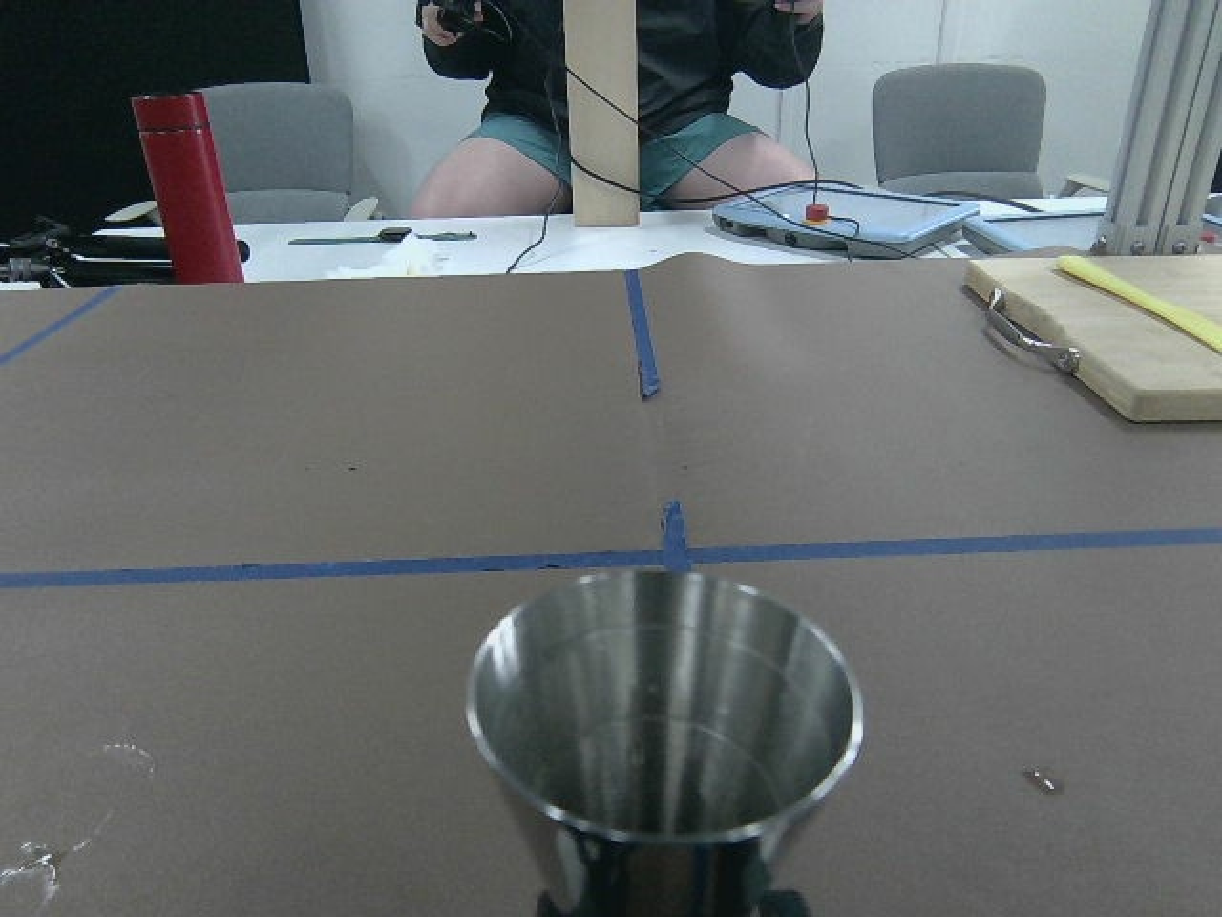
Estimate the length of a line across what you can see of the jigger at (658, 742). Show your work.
Physical size ~ 6.4 cm
Edge pixels: (474, 742), (862, 742)
Size in the image = 862 - 474 = 388 px
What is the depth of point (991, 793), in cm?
24.0
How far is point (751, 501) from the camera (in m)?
0.38
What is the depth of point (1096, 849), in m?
0.22
